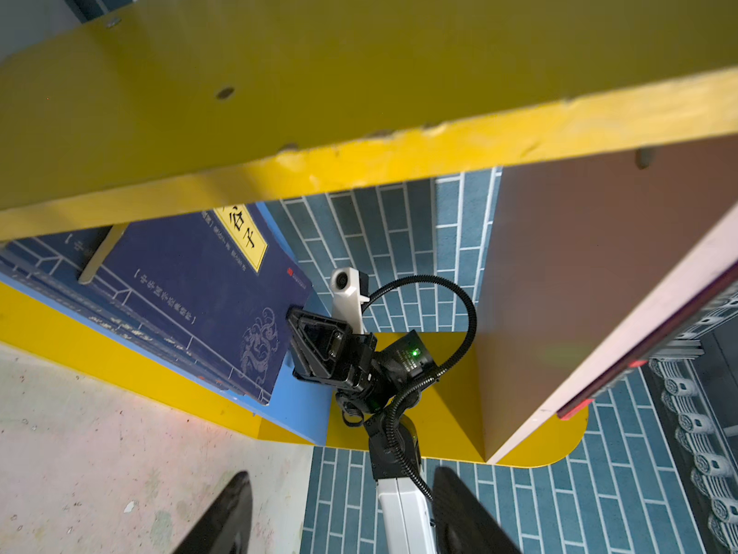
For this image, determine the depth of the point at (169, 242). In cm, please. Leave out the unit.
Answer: 17.1
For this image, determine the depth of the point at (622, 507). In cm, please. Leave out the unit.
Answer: 68.7
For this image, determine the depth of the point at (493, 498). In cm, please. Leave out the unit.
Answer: 73.7
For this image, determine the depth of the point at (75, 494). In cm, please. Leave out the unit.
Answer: 26.0
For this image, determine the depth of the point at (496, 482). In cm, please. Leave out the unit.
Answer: 75.1
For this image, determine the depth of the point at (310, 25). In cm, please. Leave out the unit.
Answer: 11.0
